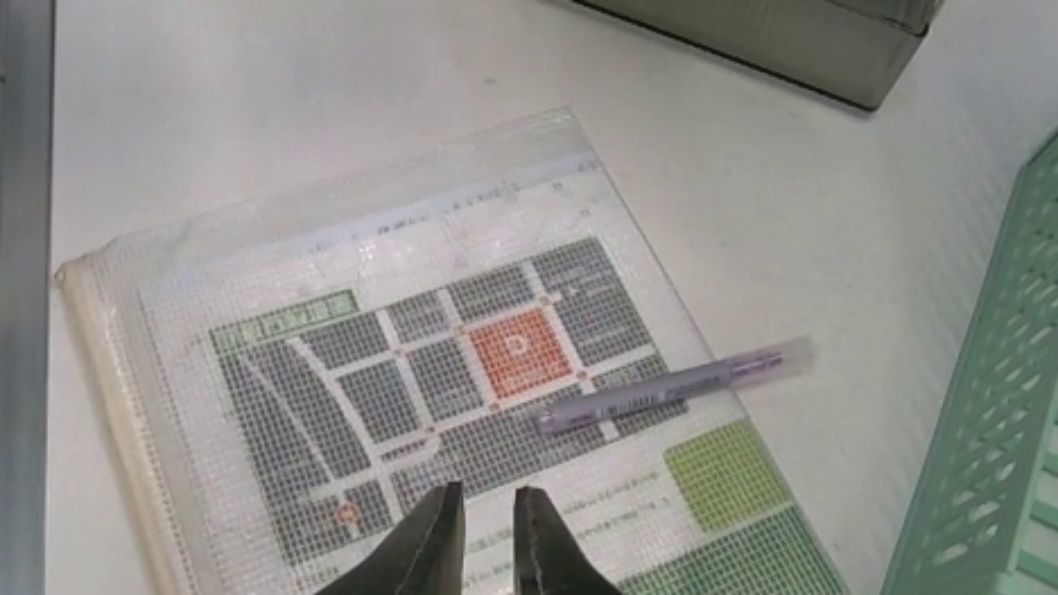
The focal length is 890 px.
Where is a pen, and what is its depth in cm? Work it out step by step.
Position in the image: (672, 387)
Edge pixels: (534, 425), (812, 352)
Size in pixels = √((812 - 534)² + (425 - 352)²) = 287 px
Actual size ≈ 12.6 cm
Depth = focal length · actual size / size in pixels = 890 · 12.6 / 287 = 39.1 cm
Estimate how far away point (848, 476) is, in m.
0.359
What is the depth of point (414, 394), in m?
0.356
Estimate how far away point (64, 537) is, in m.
0.326
